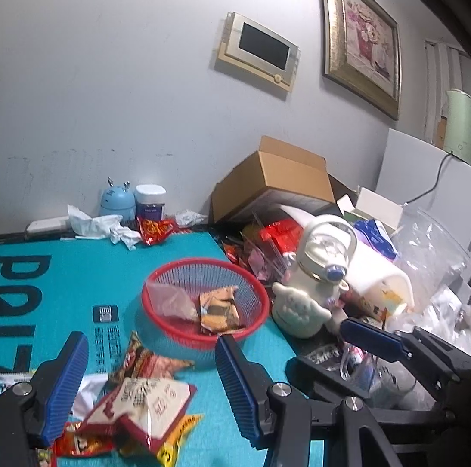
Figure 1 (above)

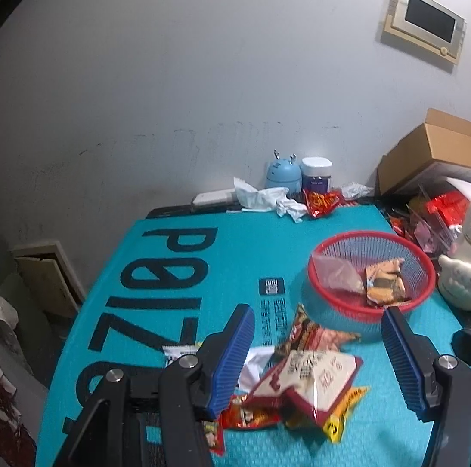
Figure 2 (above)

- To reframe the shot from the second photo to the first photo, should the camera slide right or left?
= right
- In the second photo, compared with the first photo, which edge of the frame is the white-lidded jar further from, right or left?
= left
